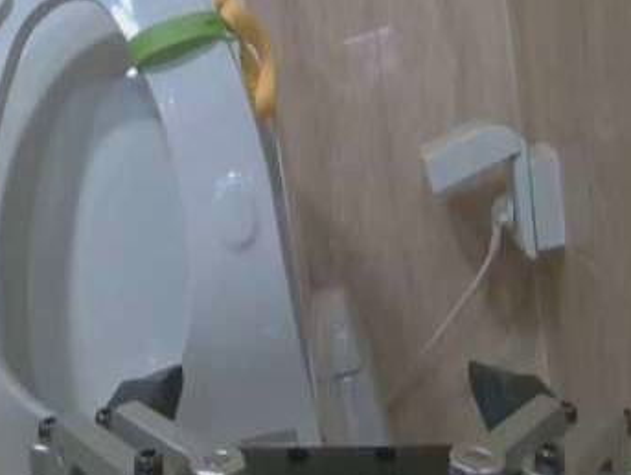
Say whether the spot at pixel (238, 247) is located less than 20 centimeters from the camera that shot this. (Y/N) N.
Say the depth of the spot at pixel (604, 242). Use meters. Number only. 0.637
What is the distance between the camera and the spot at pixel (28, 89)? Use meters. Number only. 0.584
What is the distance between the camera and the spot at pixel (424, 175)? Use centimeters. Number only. 89.6
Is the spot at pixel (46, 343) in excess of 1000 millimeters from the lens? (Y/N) N.
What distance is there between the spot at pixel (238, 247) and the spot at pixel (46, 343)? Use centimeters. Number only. 24.4
